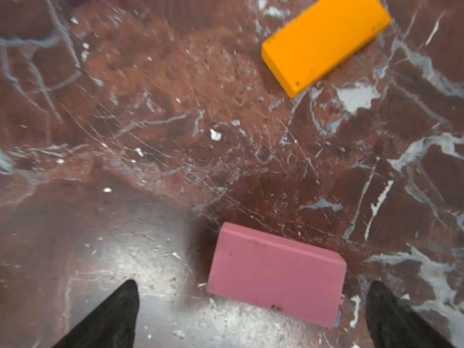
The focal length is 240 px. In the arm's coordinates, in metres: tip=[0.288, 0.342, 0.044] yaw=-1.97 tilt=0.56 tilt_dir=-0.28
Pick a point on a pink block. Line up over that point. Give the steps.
Pink block: pixel (277, 274)
Spot straight below the gripper: (250, 273)
Offset right in the image ≈ 0.013 m
Offset up in the image ≈ 0.000 m
Image right, in the arm's axes = (cos(yaw), sin(yaw)) = (cos(-1.97), sin(-1.97)) = (-0.389, -0.921)
Image up, in the arm's axes = (-sin(yaw), cos(yaw)) = (0.921, -0.389)
Move = offset right · image right + offset up · image up = 0.013 · (-0.389, -0.921) + 0.000 · (0.921, -0.389) = (-0.005, -0.012) m
New position = tip + move = (0.288, 0.342) + (-0.005, -0.012) = (0.283, 0.330) m
Distance to move = √((-0.005)² + (-0.012)²) = 0.013 m
Lined up to begin with (within 0.02 m)? 0.013 < 0.02, so yes
